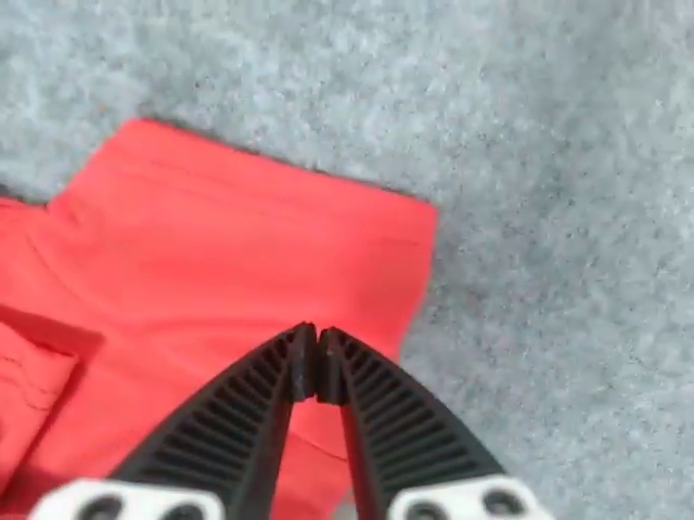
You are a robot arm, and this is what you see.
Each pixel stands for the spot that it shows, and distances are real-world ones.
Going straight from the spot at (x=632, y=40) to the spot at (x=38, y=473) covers 0.253 m.
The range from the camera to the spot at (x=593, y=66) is 0.171 m.
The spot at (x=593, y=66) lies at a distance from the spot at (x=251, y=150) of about 0.122 m.
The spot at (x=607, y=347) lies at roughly 0.193 m from the camera.
